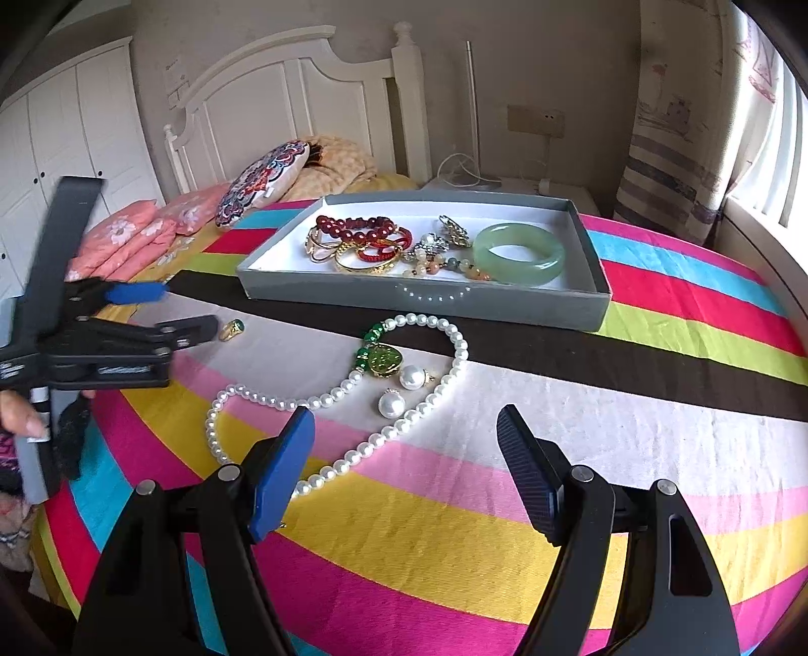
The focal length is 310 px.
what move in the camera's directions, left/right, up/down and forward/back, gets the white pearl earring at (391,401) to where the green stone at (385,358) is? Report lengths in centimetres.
left: 0.5 cm / up: 2.0 cm / forward: 2.7 cm
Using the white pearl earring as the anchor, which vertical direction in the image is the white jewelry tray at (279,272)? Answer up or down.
up
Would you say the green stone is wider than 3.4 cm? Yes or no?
no
